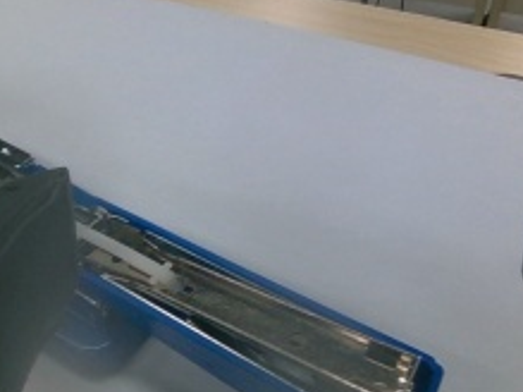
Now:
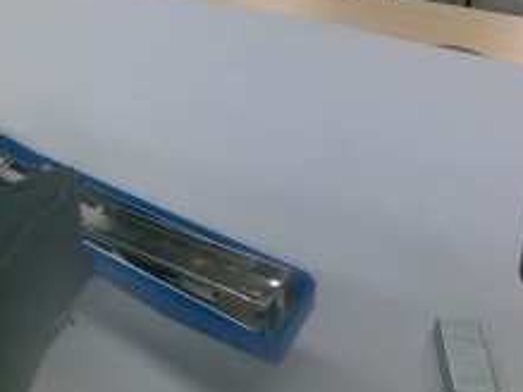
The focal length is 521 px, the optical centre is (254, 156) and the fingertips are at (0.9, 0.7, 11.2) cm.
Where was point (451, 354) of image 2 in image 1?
out of view
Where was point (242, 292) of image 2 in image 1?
[360, 384]
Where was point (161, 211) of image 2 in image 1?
[229, 265]
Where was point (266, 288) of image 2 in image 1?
[389, 378]
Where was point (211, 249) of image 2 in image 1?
[312, 324]
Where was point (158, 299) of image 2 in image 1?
[240, 378]
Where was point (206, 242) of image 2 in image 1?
[303, 314]
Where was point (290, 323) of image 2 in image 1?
out of view
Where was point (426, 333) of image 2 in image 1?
out of view
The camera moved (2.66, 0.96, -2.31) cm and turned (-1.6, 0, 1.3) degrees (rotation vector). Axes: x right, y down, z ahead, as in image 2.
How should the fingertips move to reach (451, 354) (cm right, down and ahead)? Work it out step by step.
In image 1: out of view, so can't triangulate
Estimated depth ~ 15.3 cm
Right of the camera = (x - centre x) * depth / focal length = (451 - 254) * 15.3 / 521 = 5.8 cm
Down from the camera = (y - centre y) * depth / focal length = (354 - 156) * 15.3 / 521 = 5.8 cm
From the fingertips = (right, down, depth) - fingertips = (5.8, 5.8, 15.3) - (0.9, 0.7, 11.2) = (4.9, 5.1, 4.1) cm
Between the fingers? no
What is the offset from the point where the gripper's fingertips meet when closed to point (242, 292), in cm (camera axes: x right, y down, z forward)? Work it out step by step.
In image 1: (360, 384)
Lens distortion: small
Corrected for the turn = (360, 384) rotated by (1.6, 0, -1.3) degrees = (364, 364)
Parallax in x = 364 - 242 = 122 px
Pixels from centre = 364 - 254 = 110 px
Depth = (focal length * move right - pixels from centre * move ahead) / parallax = (521 * 2.66 - 110 * (-2.31)) / 122 = (1385.86 - (-254.1)) / 122 = 1639.96 / 122 = 13.4 cm
Right of the camera = (x - centre x) * depth / focal length = (242 - 254) * 13.4 / 521 = -0.3 cm
Down from the camera = (y - centre y) * depth / focal length = (292 - 156) * 13.4 / 521 = 3.5 cm
From the fingertips = (right, down, depth) - fingertips = (-0.3, 3.5, 13.4) - (0.9, 0.7, 11.2) = (-1.2, 2.8, 2.2) cm
Between the fingers? no
